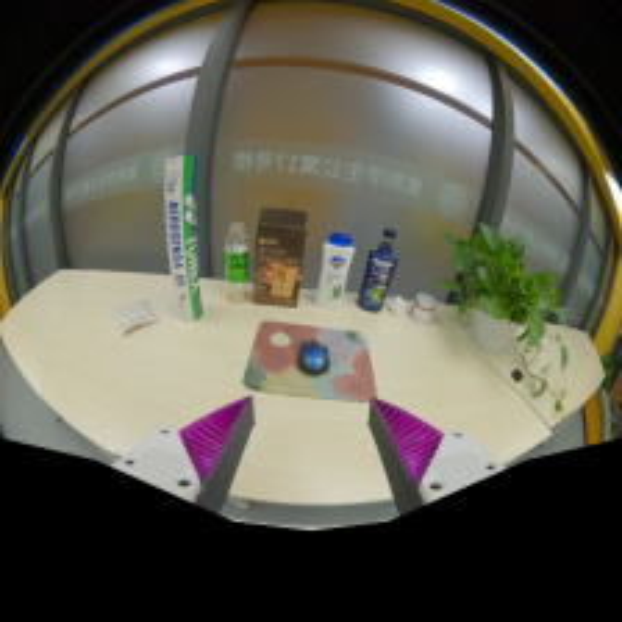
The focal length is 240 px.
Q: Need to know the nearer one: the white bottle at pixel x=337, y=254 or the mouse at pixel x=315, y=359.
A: The mouse
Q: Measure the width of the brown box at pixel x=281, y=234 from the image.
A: 10.7 centimeters
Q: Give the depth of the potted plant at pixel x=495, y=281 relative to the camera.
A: 50.1 centimeters
